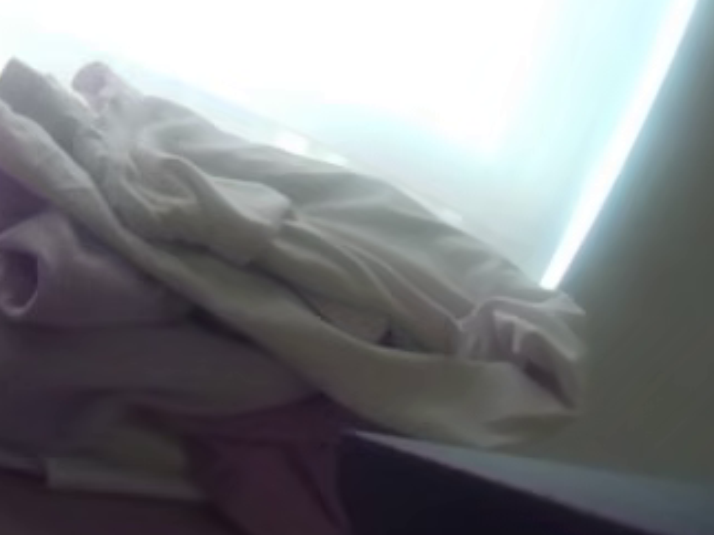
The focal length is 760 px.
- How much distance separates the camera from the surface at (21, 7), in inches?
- 22.4 inches
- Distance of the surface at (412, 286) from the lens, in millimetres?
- 360 millimetres
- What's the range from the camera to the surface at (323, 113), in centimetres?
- 69.5 centimetres
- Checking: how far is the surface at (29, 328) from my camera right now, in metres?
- 0.265 metres
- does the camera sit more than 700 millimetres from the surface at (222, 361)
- no
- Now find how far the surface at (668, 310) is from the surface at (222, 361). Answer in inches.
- 29.8 inches
